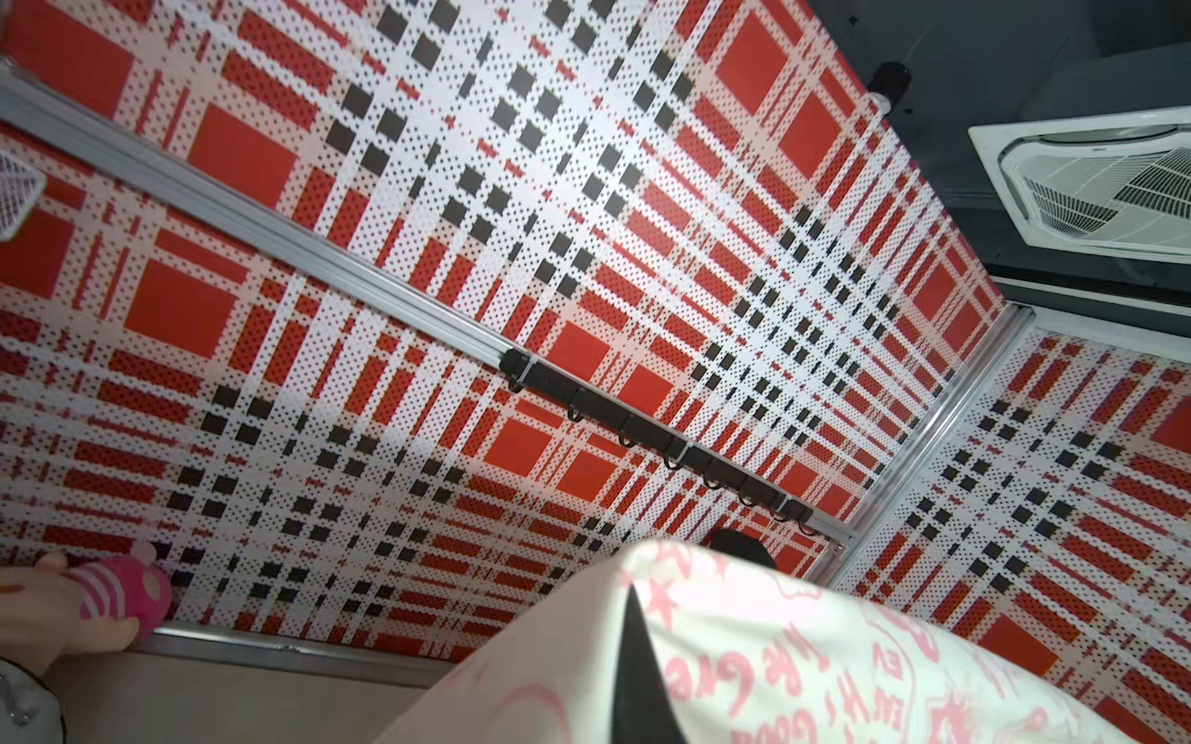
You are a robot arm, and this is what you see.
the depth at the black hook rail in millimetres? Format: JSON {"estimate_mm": 552}
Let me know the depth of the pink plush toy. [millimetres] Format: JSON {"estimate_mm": 421}
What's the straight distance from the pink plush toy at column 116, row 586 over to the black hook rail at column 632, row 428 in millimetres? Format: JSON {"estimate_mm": 563}
